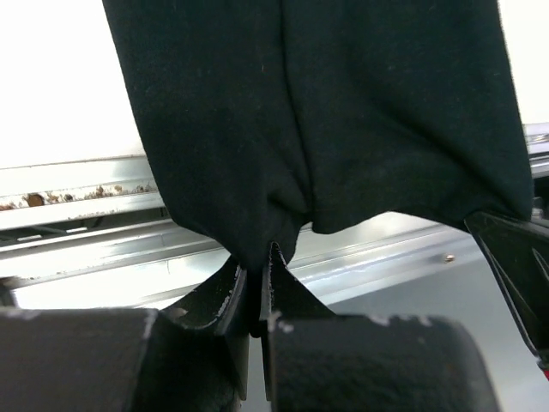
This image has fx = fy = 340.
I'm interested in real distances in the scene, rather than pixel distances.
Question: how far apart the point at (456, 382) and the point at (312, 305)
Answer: 5.1 cm

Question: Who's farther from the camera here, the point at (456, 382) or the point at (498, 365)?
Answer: the point at (498, 365)

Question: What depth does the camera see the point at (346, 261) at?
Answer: 27.4 cm

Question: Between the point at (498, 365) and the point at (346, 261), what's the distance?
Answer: 30.3 cm

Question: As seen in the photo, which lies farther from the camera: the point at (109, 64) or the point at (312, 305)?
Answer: the point at (109, 64)

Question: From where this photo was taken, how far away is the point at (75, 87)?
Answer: 17.0 cm

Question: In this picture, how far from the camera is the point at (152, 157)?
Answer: 16.4 cm

